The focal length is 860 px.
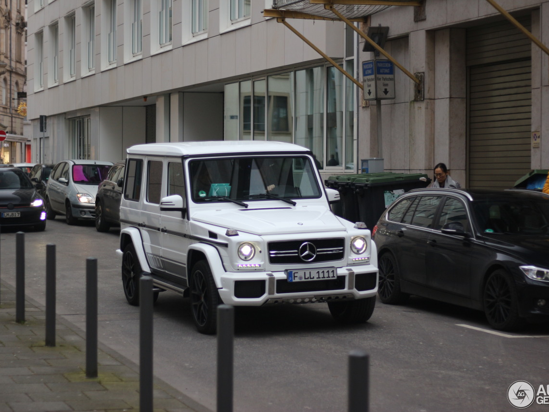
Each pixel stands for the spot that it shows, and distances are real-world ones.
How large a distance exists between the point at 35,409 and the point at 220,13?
21.4 m

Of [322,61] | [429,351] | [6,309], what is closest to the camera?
[429,351]

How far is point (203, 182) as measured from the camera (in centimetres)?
896

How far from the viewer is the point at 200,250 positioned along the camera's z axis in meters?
8.11

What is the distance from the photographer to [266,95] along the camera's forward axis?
2428cm

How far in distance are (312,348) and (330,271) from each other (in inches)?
31.8

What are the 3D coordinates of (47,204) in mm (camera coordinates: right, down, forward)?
(-6531, -42, 24665)

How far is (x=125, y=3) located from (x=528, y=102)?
21.3m

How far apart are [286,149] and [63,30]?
3572 centimetres

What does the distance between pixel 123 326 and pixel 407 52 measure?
38.8 ft

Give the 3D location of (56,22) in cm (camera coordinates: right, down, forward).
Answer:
(-1118, -939, 4400)

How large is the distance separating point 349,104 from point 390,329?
12.5m

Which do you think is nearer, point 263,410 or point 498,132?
point 263,410

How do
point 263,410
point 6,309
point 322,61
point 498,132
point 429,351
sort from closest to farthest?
point 263,410, point 429,351, point 6,309, point 498,132, point 322,61

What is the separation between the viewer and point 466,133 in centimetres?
1755

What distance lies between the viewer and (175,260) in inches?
352

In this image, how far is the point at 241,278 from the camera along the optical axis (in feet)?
25.3

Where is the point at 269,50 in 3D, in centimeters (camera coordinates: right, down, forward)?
(-14, -415, 2289)

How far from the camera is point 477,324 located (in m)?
9.01

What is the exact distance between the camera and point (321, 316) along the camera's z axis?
9284 millimetres

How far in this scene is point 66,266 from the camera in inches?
544

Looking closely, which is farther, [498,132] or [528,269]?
[498,132]
